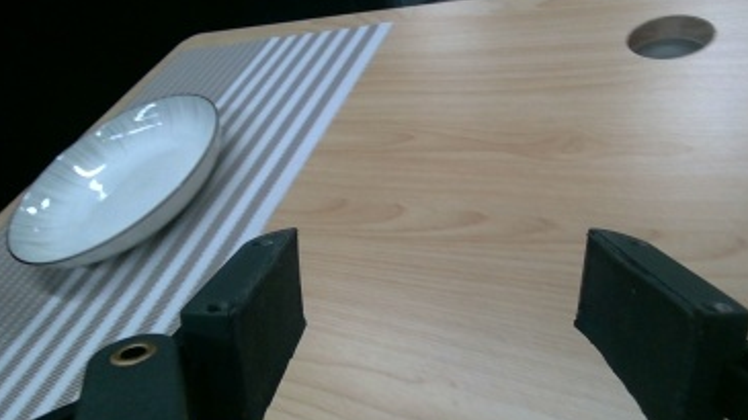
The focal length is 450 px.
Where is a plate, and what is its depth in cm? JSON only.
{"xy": [119, 183], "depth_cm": 38.6}
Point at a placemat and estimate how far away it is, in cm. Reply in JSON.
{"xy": [52, 314], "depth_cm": 30.6}
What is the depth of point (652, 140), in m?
0.240
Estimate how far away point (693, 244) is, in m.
0.198
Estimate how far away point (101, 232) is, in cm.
35.1
